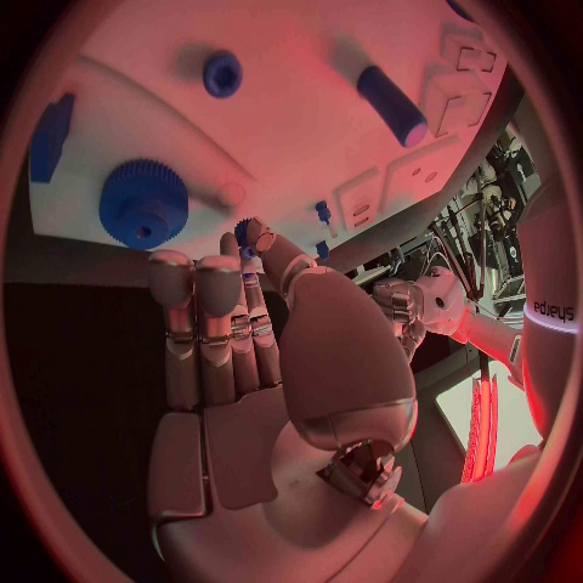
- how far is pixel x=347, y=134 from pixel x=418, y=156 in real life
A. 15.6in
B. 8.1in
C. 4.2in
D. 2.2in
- C
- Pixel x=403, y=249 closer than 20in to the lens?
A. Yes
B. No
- B
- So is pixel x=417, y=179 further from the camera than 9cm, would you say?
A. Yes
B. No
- A
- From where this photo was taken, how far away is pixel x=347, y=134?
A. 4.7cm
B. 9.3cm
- B
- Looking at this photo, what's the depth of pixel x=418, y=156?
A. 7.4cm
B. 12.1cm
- B
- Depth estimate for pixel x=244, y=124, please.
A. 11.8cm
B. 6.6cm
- B
